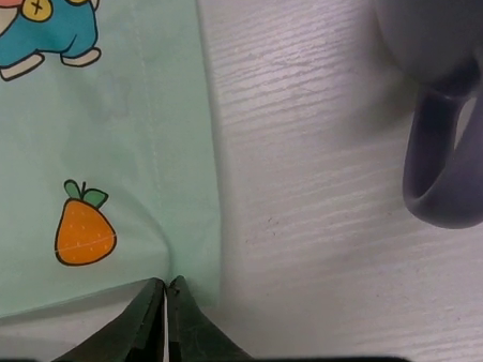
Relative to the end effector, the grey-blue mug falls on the right.
